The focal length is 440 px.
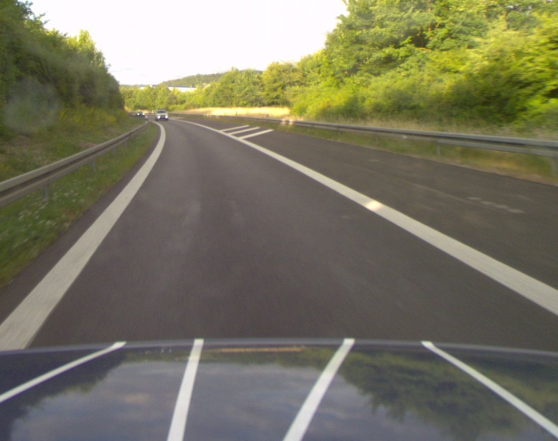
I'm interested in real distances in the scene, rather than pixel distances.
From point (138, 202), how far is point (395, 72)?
2449cm

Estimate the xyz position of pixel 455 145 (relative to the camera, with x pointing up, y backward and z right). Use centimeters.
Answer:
(202, -1237, 445)

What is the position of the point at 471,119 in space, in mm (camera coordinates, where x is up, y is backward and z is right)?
(3950, -18002, 7137)

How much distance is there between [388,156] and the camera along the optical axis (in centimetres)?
1462

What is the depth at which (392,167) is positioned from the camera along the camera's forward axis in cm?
1228

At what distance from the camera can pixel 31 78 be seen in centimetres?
1858

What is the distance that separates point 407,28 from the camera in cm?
2749

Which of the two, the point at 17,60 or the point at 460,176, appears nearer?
the point at 460,176

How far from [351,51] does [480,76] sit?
1591 centimetres

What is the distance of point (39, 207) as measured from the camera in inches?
264

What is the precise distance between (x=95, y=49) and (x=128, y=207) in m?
52.0

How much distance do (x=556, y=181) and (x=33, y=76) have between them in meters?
19.9

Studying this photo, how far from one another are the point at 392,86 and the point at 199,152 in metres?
13.7

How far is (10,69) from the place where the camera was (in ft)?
50.4

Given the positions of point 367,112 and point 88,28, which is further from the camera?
point 88,28

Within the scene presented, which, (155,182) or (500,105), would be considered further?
(500,105)

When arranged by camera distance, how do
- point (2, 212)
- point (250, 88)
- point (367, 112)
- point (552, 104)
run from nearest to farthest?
point (2, 212), point (552, 104), point (367, 112), point (250, 88)

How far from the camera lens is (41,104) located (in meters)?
19.6

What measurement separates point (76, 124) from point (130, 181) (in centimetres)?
1164

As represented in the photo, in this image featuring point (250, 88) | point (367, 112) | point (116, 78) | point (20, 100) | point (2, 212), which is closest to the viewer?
point (2, 212)

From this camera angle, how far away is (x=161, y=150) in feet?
59.8

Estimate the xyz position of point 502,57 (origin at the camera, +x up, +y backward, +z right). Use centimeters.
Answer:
(644, -1817, 854)

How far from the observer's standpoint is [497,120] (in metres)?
17.6
